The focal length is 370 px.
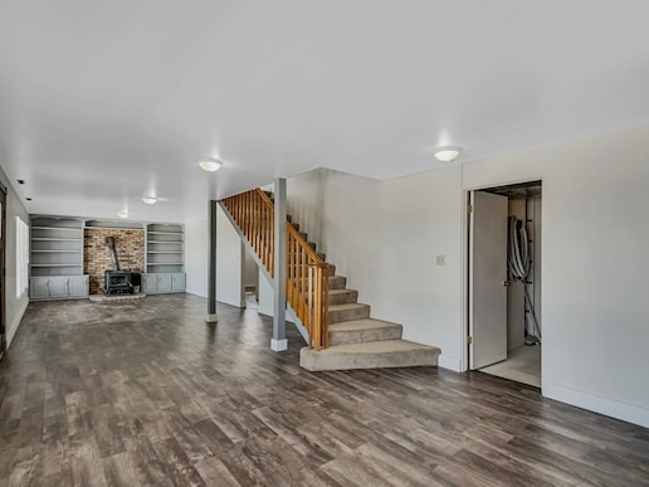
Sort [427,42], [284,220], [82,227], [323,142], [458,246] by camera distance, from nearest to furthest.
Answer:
[427,42], [323,142], [458,246], [284,220], [82,227]

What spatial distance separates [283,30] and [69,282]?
36.0ft

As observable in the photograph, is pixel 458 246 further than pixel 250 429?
Yes

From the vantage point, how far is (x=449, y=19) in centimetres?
156

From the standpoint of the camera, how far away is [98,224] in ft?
35.6

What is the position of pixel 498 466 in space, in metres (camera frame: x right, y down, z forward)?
(1.09, 1.39, 2.32)

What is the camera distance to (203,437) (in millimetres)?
2638

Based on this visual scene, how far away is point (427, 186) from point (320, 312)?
1.98 m

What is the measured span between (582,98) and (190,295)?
10.9 meters

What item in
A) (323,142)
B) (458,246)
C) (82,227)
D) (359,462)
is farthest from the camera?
(82,227)

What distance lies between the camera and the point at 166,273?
457 inches

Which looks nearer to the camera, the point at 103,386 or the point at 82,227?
the point at 103,386

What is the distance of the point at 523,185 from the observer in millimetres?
4164

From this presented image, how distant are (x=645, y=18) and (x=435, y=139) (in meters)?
1.68

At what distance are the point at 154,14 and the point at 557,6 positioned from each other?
166cm

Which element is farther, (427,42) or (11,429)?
(11,429)

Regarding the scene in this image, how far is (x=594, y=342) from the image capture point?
3.13 meters

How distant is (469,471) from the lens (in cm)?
226

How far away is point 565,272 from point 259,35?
318cm

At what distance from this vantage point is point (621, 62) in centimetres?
192

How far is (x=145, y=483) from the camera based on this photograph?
2101mm

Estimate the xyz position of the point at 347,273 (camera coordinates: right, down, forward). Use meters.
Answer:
(0.36, 0.46, 5.68)

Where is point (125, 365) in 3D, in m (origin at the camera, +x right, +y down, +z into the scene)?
(-2.33, 1.42, 4.28)
